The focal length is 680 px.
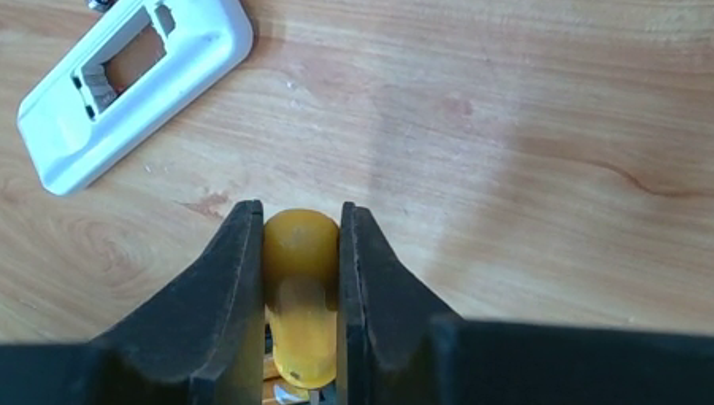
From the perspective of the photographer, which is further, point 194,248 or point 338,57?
point 194,248

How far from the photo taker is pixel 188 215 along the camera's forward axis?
279 mm

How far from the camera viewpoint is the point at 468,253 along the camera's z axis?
224 millimetres

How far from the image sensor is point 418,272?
0.234 meters

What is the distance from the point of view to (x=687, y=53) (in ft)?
0.599

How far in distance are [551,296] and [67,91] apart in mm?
200

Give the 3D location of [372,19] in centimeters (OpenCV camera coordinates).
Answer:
(0.5, -6.0, 22.2)

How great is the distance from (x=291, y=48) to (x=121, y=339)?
0.176m

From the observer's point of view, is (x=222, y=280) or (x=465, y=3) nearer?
(x=222, y=280)

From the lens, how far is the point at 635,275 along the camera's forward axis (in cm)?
20.1

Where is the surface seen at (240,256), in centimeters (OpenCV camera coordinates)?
(-1.9, 0.9, 10.9)

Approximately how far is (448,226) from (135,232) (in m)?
0.146

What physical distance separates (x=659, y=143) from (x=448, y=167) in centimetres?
6.1

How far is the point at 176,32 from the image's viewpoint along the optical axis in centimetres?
23.4

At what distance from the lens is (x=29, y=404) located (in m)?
0.032

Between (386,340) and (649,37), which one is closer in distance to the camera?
(386,340)

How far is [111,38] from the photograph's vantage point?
0.253 m

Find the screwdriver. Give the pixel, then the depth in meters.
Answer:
(302, 305), 0.127 meters
